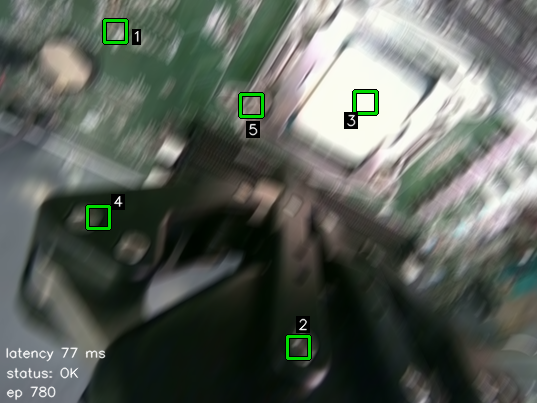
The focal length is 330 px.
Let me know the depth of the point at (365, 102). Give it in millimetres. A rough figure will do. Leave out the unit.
138
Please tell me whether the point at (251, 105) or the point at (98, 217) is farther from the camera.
point at (251, 105)
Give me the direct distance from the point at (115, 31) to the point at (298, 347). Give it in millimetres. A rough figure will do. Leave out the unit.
139
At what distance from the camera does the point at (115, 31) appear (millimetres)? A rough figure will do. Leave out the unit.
135
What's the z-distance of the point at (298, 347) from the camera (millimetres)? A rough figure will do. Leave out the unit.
62
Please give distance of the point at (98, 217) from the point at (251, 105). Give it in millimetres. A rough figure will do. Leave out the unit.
89
